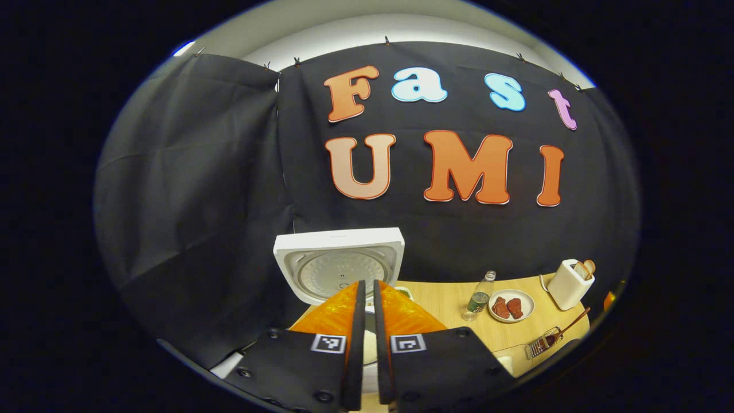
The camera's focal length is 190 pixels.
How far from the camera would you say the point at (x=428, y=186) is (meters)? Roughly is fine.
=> 0.70 meters
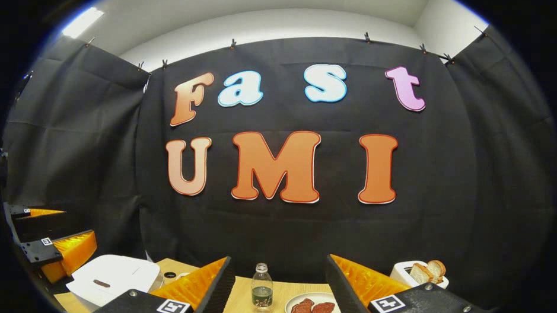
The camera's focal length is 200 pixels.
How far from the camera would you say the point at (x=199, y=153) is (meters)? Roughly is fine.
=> 0.81 meters
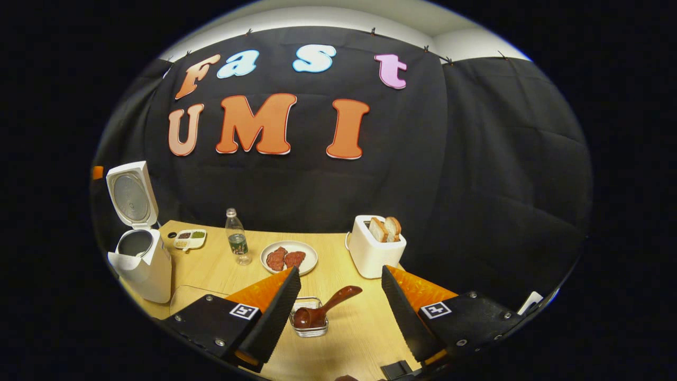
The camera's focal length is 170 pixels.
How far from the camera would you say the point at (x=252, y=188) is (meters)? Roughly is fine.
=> 0.69 meters
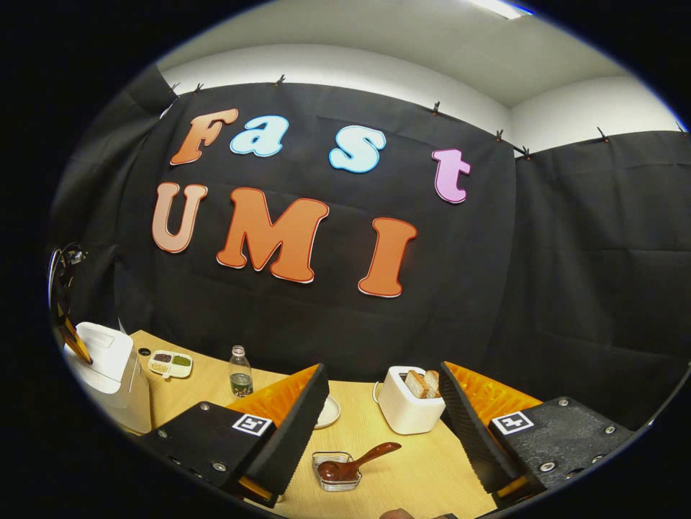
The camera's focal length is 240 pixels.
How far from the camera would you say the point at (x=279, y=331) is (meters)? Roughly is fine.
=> 0.75 meters
